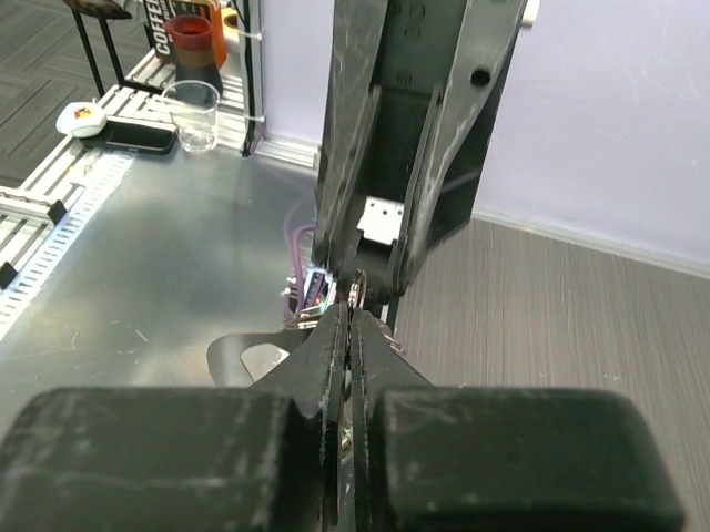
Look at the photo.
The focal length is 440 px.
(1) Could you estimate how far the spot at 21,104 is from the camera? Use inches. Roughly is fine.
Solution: 72 inches
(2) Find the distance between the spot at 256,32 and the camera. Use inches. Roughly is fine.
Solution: 25 inches
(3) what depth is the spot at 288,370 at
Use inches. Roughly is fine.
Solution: 4 inches
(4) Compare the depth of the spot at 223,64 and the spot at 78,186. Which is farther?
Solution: The spot at 223,64
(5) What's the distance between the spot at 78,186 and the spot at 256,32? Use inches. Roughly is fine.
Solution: 14 inches
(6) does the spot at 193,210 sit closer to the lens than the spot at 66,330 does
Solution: No
